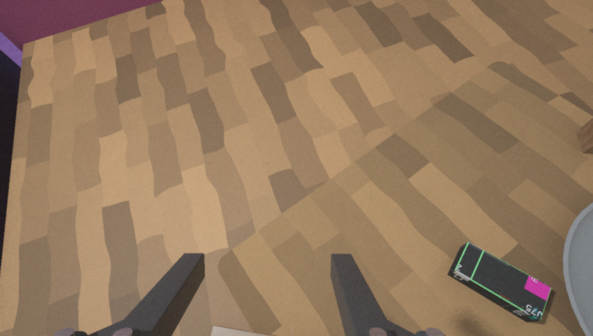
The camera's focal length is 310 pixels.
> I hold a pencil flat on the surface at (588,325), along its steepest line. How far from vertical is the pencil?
55 deg
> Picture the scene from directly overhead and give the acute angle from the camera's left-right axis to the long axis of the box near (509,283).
35 deg
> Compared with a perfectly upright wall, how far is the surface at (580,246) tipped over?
63 deg
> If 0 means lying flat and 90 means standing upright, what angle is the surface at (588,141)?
90 deg
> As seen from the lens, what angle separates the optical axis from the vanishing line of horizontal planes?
61 deg
